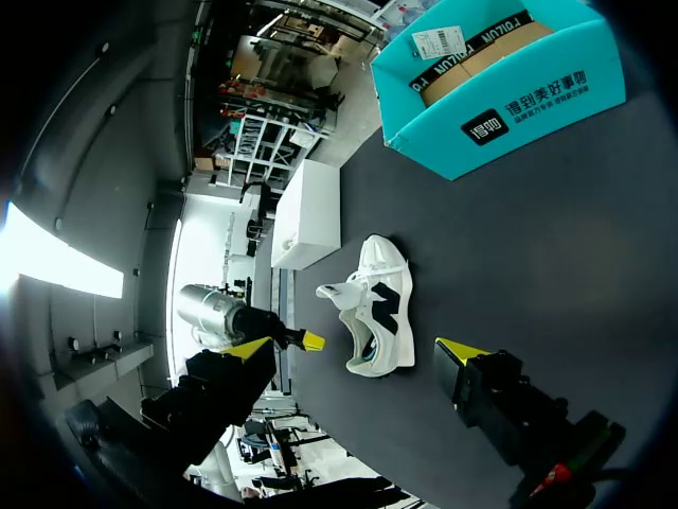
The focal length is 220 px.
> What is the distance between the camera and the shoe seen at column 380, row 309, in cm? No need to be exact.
roughly 40 centimeters
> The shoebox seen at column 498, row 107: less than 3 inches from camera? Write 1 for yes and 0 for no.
0
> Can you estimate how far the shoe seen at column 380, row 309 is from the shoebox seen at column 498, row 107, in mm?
roughly 373 millimeters
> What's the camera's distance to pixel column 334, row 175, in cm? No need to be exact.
roughly 74 centimeters
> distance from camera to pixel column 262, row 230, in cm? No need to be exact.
roughly 360 centimeters
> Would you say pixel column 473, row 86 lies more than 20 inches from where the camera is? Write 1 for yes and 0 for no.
0
